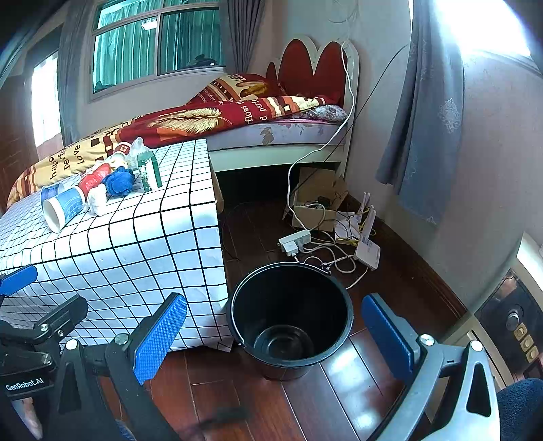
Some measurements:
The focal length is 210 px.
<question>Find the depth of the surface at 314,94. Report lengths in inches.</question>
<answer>~41.5 in</answer>
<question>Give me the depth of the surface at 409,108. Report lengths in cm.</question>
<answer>~47.7 cm</answer>
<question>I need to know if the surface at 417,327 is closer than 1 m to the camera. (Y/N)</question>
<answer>Y</answer>
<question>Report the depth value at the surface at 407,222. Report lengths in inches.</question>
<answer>~30.4 in</answer>
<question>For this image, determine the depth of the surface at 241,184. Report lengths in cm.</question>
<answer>~119.2 cm</answer>
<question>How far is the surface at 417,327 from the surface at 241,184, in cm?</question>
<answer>~113.5 cm</answer>
